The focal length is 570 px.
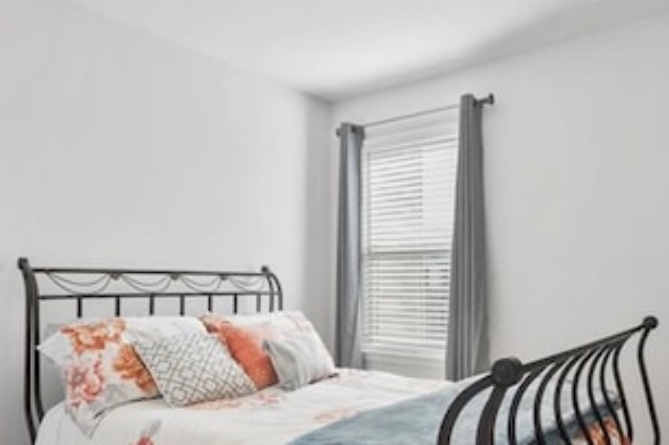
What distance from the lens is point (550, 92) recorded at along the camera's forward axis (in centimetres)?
318

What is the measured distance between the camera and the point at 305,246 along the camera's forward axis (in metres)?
4.02

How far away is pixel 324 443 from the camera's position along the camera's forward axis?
140 centimetres

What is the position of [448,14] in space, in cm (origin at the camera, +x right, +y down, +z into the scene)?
(58, -102, 290)

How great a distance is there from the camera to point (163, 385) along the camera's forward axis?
2167 mm

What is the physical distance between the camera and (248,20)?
3059mm

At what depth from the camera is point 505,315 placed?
322 cm

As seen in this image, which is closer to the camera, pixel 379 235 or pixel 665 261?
pixel 665 261

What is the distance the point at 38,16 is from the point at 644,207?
3020 mm

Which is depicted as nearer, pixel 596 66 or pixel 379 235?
pixel 596 66

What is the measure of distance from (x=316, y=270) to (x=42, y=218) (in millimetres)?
1836

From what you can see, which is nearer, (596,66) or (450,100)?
(596,66)

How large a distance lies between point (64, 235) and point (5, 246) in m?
0.25

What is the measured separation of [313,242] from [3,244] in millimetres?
1965

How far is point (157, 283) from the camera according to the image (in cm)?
313

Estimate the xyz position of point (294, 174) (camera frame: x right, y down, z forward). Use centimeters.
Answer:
(-26, -31, 398)

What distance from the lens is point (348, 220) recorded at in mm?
3941

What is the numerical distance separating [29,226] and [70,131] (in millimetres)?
500

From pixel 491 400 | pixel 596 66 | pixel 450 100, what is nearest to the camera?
pixel 491 400

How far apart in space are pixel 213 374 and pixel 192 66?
190cm

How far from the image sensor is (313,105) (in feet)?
13.7

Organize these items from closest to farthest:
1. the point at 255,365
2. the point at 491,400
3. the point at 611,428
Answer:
the point at 491,400 → the point at 611,428 → the point at 255,365

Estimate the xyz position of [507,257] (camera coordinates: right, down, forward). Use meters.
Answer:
(1.02, 0.21, 3.24)
